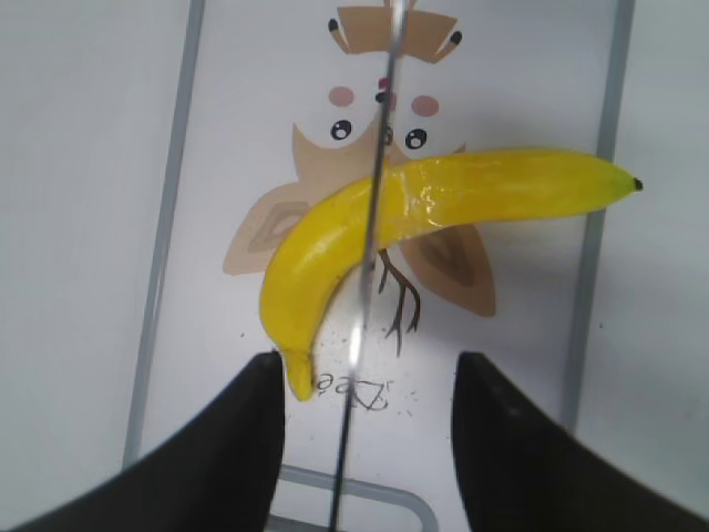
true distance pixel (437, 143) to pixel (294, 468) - 179 mm
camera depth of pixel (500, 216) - 239 mm
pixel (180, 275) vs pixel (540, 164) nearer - Pixel (540, 164)
